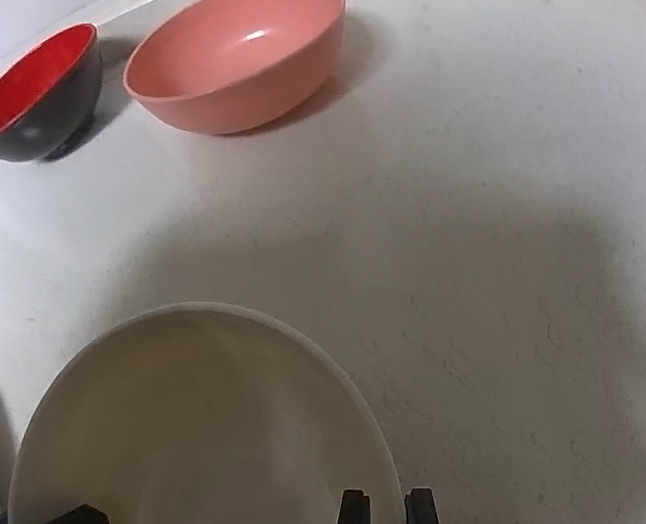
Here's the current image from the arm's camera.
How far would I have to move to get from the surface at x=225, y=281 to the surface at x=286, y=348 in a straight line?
89 millimeters.

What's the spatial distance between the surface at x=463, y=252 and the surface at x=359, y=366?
64 millimeters.

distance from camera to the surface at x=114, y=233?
262 millimeters.

